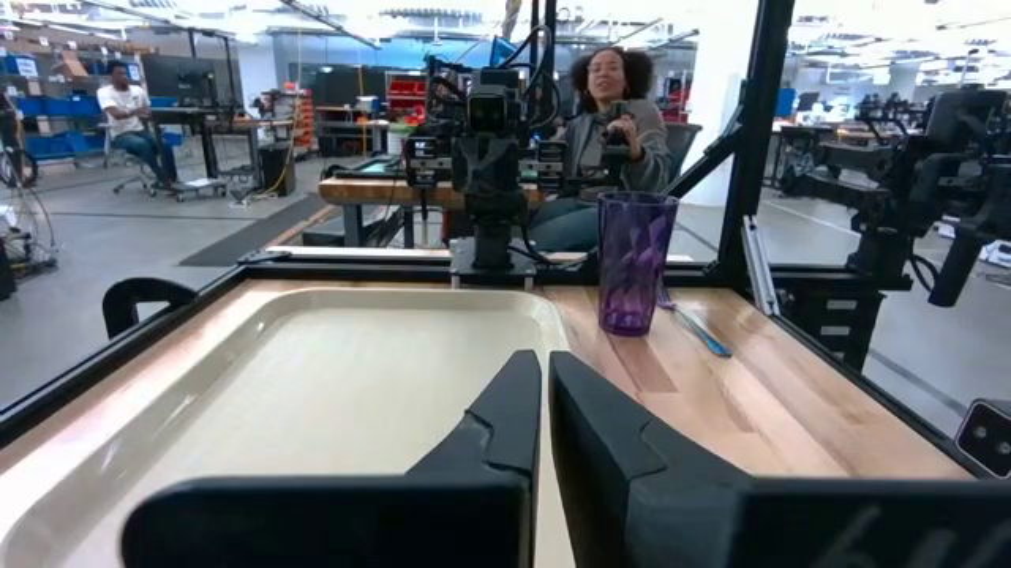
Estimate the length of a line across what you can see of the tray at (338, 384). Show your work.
Actual size: about 44.9 cm
Edge pixels: (71, 471), (556, 313)
Apparent size = sqrt((556 - 71)^2 + (471 - 313)^2) = 510 px
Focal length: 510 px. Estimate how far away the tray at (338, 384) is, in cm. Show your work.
Distance = focal length * actual size / apparent size = 510 * 44.9 / 510 = 44.9 cm
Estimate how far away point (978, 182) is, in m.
0.597
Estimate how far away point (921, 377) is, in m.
2.226
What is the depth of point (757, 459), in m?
0.385
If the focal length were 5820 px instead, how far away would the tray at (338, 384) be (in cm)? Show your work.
Distance = focal length * actual size / apparent size = 5820 * 44.9 / 510 = 512.4 cm
